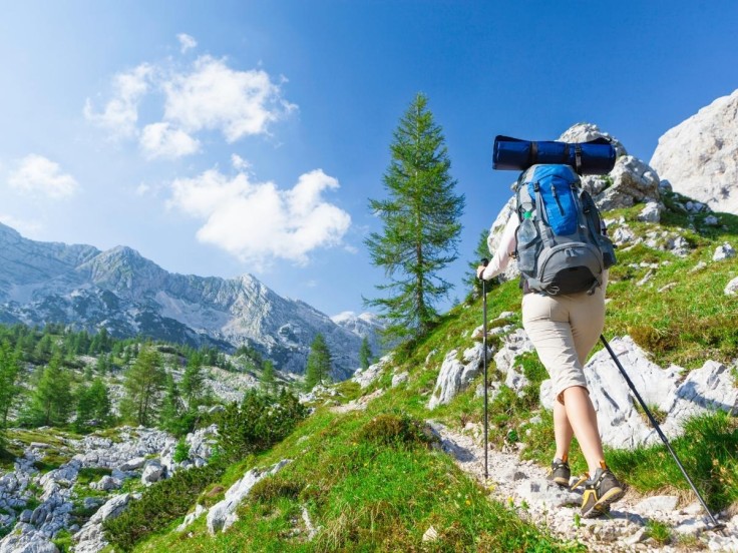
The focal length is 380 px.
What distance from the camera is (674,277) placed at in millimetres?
11641

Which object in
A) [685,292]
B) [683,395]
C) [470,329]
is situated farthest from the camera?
[470,329]

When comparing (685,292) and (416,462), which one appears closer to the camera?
(416,462)

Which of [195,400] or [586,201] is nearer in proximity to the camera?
[586,201]

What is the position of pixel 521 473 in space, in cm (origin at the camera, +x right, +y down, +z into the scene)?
(211, 272, 530)

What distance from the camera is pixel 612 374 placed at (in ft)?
20.1

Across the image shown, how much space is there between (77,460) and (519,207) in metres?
48.4

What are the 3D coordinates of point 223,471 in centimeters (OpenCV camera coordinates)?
(-654, 874, 1723)

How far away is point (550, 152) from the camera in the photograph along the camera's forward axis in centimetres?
424

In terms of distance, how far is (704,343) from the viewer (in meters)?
5.96

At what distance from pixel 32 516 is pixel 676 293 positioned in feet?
124

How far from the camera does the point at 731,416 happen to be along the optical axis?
14.6 ft

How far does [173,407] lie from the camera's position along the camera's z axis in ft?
226

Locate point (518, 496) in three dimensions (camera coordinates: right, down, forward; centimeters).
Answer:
(172, 252, 441)

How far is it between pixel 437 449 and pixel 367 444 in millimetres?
1271

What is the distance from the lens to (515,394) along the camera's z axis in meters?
8.60

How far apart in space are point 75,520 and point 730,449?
1389 inches

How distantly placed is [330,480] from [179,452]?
31909 millimetres

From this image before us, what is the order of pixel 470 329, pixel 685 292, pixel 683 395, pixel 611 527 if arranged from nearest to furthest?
pixel 611 527 → pixel 683 395 → pixel 685 292 → pixel 470 329

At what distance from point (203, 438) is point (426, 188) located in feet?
101

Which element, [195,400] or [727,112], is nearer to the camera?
[727,112]

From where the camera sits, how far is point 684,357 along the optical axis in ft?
19.2

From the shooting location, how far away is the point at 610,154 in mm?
4207
